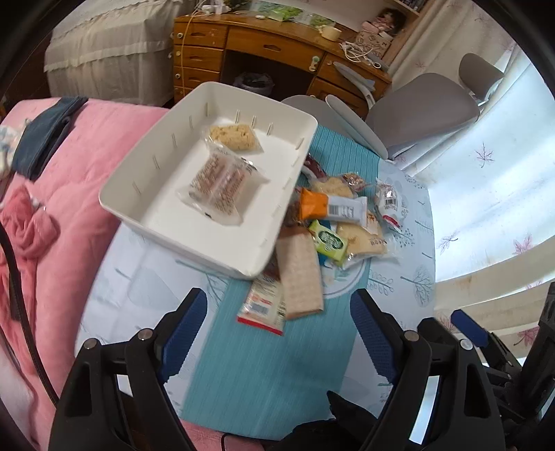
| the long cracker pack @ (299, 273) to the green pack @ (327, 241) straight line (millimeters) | 69 |
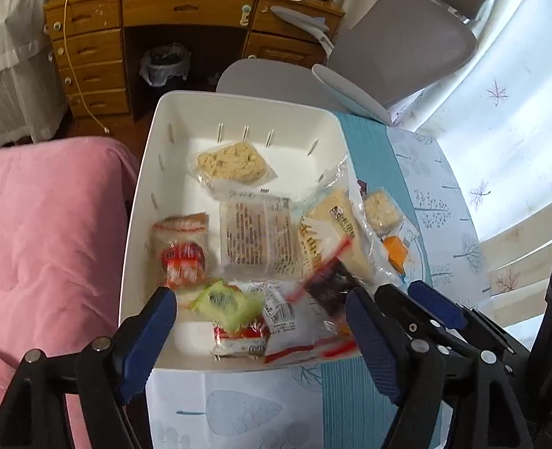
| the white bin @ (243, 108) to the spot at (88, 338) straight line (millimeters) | 457 |
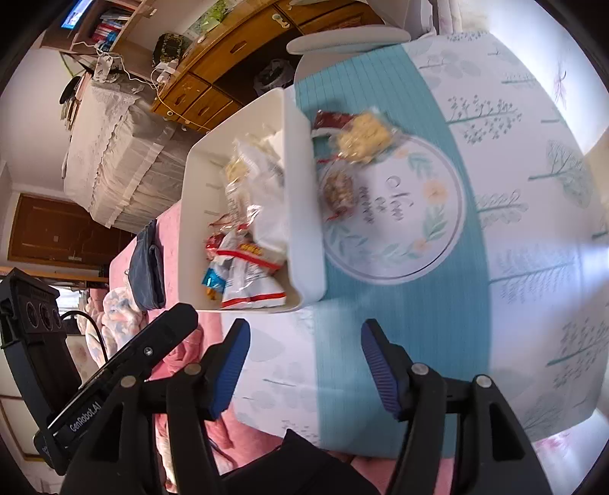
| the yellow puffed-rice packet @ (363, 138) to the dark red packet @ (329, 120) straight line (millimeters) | 79 |
